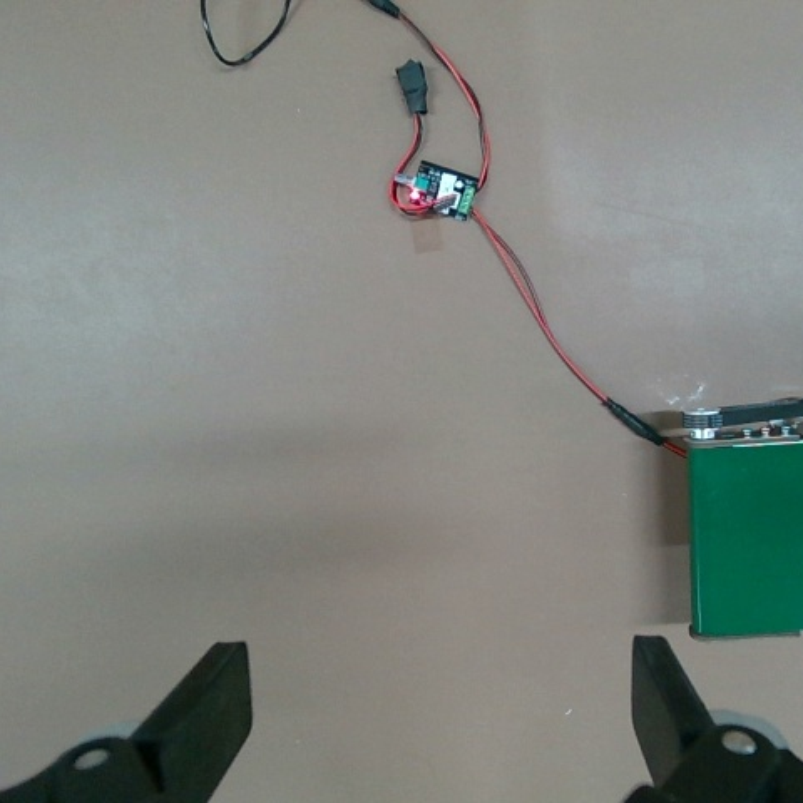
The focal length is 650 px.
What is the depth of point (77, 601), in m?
0.578
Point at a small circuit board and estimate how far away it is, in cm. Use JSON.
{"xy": [449, 188], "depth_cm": 51.2}
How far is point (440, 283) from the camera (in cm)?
53.4
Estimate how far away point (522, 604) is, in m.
0.570
